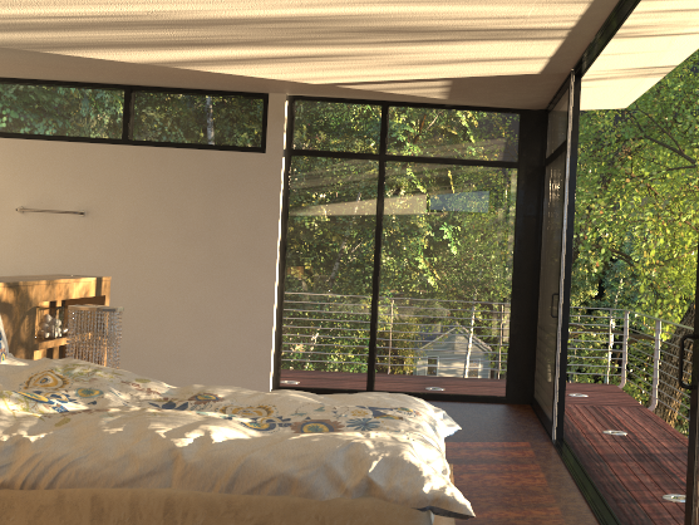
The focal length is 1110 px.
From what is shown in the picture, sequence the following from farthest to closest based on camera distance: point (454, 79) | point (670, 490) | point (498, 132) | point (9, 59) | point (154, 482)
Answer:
point (498, 132), point (454, 79), point (9, 59), point (670, 490), point (154, 482)

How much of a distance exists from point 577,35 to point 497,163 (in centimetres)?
323

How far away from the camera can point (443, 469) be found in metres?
3.70

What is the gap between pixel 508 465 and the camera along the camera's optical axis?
6.46 m

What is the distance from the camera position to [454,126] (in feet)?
30.5

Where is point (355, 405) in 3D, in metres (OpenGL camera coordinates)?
(0.03, -0.58, -4.56)

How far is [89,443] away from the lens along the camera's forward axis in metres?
3.51

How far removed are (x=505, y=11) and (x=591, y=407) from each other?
4.71m

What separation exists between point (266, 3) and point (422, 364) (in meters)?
5.02

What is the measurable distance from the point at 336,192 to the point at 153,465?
6.08 m

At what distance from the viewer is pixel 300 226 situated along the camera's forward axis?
9.41 m

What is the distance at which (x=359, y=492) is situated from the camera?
335cm

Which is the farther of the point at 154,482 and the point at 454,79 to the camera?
the point at 454,79

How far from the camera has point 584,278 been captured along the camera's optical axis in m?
44.6

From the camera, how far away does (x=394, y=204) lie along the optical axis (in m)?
9.34

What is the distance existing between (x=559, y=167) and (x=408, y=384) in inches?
97.1

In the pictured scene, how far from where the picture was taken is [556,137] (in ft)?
26.8

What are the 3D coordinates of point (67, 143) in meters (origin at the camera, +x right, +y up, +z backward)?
(-2.27, 0.97, -9.46)

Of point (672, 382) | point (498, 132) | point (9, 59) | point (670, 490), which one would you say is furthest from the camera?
point (672, 382)

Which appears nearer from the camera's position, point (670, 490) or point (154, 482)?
point (154, 482)

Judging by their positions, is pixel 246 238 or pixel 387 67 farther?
pixel 246 238

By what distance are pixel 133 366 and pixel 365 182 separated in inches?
94.7

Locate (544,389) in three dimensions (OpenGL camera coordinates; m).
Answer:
(1.44, -0.95, -8.16)
